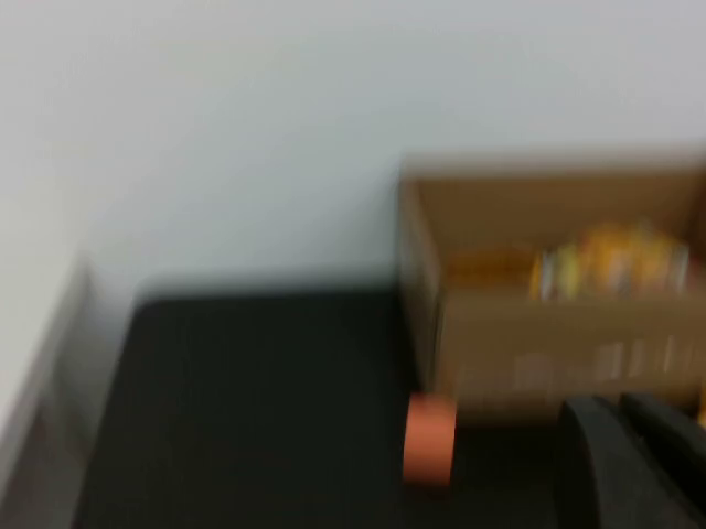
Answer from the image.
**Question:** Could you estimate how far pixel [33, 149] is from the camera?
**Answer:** Measured from the camera, pixel [33, 149] is 0.621 m away.

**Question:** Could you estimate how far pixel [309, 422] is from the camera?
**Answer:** Measured from the camera, pixel [309, 422] is 0.549 m away.

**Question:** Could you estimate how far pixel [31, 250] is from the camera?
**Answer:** Measured from the camera, pixel [31, 250] is 0.669 m away.

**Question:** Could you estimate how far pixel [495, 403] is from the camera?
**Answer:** Measured from the camera, pixel [495, 403] is 0.557 m away.

